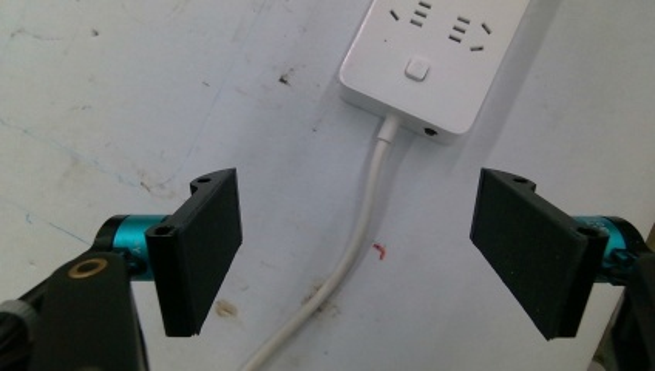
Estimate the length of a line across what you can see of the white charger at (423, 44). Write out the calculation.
True size ≈ 8.4 cm
Endpoints: (366, 18), (493, 76)
Apparent size = √((493 - 366)² + (76 - 18)²) = 140 px
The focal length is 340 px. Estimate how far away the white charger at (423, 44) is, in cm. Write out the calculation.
Depth = focal length × true size / apparent size = 340 × 8.4 / 140 = 20.4 cm
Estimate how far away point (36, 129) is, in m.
0.256
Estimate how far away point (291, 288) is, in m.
0.228
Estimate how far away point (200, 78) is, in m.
0.246
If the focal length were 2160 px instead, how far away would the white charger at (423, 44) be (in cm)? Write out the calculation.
Depth = focal length × true size / apparent size = 2160 × 8.4 / 140 = 129.6 cm
